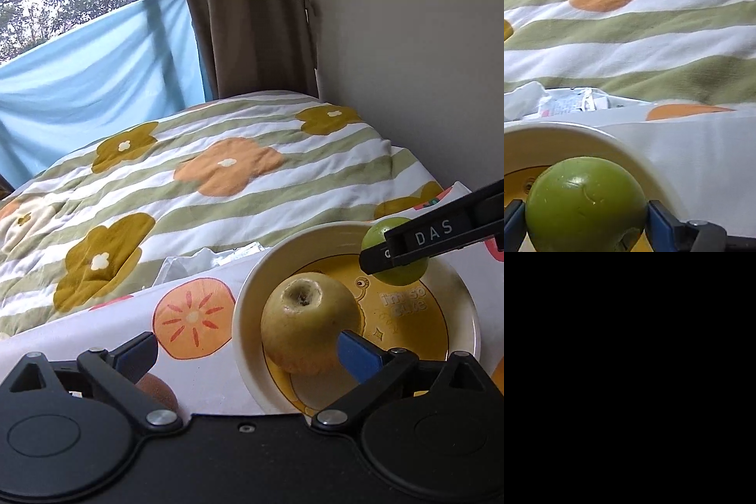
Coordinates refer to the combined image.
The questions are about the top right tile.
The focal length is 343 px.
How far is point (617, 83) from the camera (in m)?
0.497
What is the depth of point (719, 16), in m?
0.498
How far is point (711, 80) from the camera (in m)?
0.437
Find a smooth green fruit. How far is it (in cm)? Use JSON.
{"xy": [586, 216], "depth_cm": 11.6}
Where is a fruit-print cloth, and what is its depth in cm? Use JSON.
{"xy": [739, 156], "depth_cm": 19.9}
